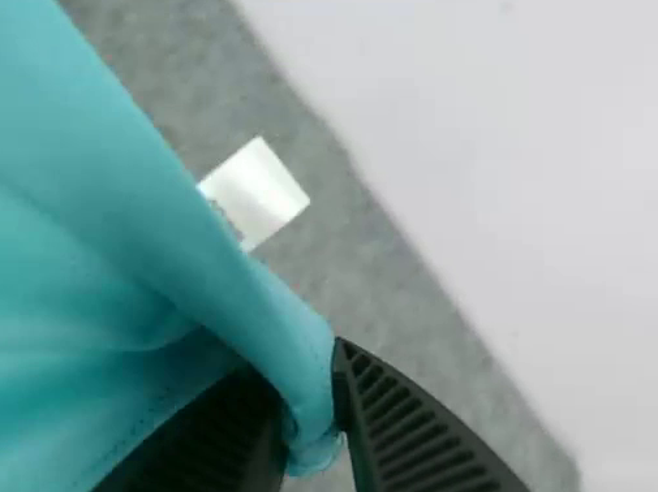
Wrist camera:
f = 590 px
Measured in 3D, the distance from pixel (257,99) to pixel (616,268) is 25.1 centimetres.
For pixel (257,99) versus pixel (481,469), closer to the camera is pixel (481,469).
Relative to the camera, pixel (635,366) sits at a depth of 41.7 centimetres.
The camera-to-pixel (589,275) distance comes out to 38.8 centimetres.
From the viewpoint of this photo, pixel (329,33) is 36.5 centimetres away.
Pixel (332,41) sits 36.7 centimetres from the camera.
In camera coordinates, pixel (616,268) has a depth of 37.9 centimetres.
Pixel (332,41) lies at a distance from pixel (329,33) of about 0.5 centimetres.
